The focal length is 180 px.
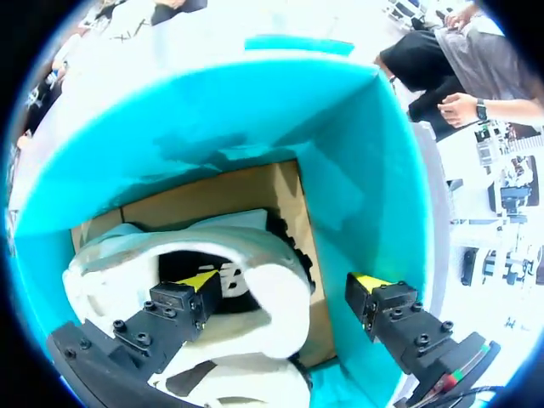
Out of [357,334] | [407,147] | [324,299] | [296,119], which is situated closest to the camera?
[407,147]

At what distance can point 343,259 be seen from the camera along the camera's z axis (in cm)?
13.2

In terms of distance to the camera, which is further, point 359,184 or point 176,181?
point 176,181

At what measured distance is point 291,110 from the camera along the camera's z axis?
80 millimetres

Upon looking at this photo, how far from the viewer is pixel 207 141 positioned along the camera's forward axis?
0.091m

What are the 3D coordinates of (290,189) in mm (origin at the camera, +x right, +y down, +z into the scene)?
(6, -20, 182)

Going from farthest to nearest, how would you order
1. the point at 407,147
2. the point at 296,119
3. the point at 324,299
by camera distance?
the point at 324,299, the point at 296,119, the point at 407,147

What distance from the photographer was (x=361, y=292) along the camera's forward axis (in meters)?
0.081

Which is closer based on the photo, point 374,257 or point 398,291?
point 398,291

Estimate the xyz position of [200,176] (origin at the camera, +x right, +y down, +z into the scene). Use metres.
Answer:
(-0.077, -0.030, 0.149)

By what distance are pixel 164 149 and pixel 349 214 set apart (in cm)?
12.0

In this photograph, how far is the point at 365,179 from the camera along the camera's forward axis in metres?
0.086

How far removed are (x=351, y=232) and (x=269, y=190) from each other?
3.73 inches

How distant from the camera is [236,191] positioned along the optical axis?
0.564ft

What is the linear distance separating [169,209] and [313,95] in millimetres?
167

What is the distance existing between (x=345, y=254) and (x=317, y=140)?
89 millimetres

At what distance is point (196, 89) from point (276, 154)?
0.338 ft

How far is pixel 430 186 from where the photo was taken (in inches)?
9.66

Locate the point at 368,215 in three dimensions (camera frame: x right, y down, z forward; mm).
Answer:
(46, 4, 91)

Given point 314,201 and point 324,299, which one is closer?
point 314,201

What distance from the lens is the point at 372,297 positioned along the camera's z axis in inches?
2.68

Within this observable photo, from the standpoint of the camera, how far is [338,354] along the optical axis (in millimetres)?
184

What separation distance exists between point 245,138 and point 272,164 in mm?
76
